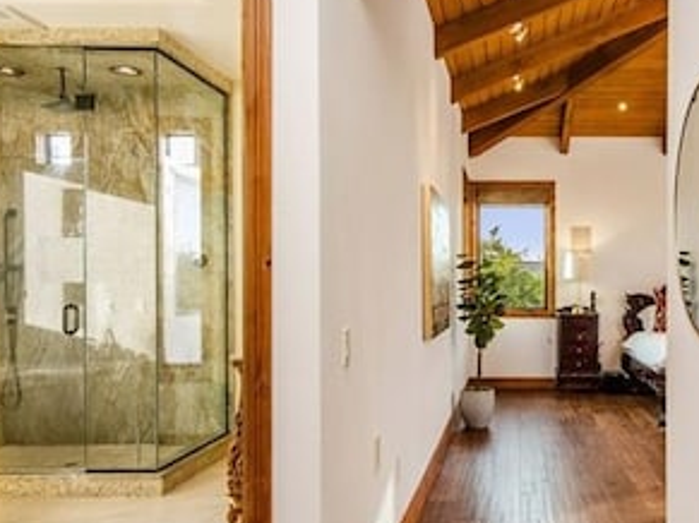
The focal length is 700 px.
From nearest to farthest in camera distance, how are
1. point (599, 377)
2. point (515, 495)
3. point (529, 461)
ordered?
point (515, 495) < point (529, 461) < point (599, 377)

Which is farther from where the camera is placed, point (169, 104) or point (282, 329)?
point (169, 104)

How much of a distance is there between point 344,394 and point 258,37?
3.64 feet

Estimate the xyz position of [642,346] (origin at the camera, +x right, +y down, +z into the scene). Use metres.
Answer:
(3.23, 0.94, 7.23)

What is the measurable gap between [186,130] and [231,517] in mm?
3369

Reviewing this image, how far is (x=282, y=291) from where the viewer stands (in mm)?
2039

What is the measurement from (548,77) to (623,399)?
3585 mm

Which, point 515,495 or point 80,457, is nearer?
point 515,495

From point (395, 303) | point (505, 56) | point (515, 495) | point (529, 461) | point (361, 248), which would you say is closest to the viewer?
point (361, 248)

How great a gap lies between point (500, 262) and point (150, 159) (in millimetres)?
3229

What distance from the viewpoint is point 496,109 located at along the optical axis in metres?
7.15

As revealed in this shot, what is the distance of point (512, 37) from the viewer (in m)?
5.45

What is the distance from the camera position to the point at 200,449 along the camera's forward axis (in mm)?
5091

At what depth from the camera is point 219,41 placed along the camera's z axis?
16.5ft

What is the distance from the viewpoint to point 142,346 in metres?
5.15

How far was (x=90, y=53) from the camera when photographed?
192 inches

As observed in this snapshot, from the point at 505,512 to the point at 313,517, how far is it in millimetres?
2188

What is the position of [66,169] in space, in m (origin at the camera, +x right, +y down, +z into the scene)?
(-1.77, -0.59, 5.11)

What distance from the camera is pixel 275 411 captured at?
6.65 ft

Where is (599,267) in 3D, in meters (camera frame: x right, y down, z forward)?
(3.17, 0.07, 8.45)

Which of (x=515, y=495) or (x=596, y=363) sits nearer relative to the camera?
(x=515, y=495)

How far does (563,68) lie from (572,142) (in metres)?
1.95

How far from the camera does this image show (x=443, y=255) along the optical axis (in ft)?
17.1
